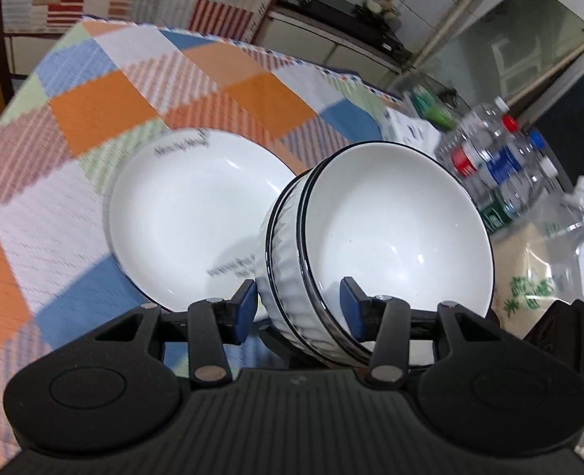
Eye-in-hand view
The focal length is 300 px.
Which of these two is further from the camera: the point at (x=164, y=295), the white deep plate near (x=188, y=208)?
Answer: white deep plate near (x=188, y=208)
